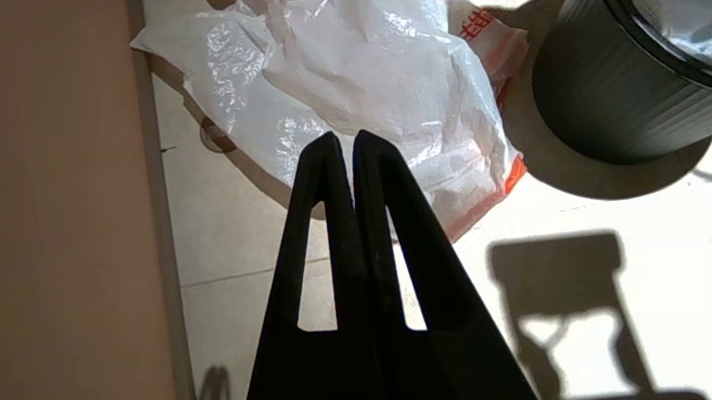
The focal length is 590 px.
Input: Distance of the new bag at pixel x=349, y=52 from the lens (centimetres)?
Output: Roughly 58.4 centimetres.
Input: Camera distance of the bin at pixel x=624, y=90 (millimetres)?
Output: Roughly 565 millimetres.
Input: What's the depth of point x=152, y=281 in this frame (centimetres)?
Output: Roughly 59.4 centimetres.
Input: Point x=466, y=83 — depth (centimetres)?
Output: Roughly 58.0 centimetres.
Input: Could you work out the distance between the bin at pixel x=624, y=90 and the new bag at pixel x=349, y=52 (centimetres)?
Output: Roughly 25.3 centimetres.
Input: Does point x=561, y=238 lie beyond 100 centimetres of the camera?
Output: No.
